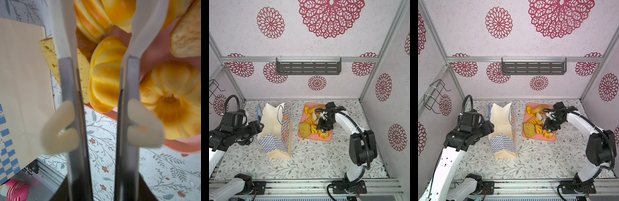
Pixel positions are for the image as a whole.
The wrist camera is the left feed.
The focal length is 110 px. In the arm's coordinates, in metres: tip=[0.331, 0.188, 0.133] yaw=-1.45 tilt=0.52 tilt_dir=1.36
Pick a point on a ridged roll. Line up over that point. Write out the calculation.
Ridged roll: at (106, 78)
Where the gripper would land: (135, 109)
Error right in the image: about -0.020 m
Error up in the image: about 0.059 m
Image right, in the arm's axes = (cos(yaw), sin(yaw)) = (cos(-1.45), sin(-1.45)) = (0.121, -0.993)
Image up, in the arm's axes = (-sin(yaw), cos(yaw)) = (0.993, 0.121)
Move = error right * image right + error up * image up = -0.020 * (0.121, -0.993) + 0.059 * (0.993, 0.121) = (0.056, 0.027) m
Goal = tip + move = (0.331, 0.188) + (0.056, 0.027) = (0.387, 0.215) m
Distance to move = sqrt(0.056^2 + 0.027^2) = 0.062 m
Lined up already (within 0.02 m)? 0.062 >= 0.02, so no
